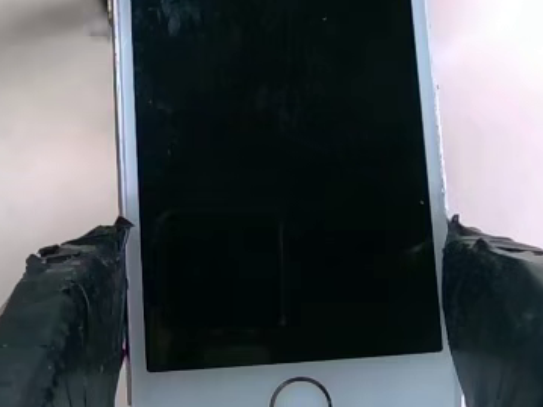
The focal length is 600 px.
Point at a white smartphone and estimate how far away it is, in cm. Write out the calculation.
Pixel: (280, 144)
Opposite edges: (119, 156), (437, 142)
Span in pixels = √((437 - 119)² + (156 - 142)²) = 318 px
True span ≈ 5.3 cm
Distance = focal length × true span / span in pixels = 600 × 5.3 / 318 = 10.0 cm
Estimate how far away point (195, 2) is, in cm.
10.0
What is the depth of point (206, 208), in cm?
9.6
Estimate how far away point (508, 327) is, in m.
0.073
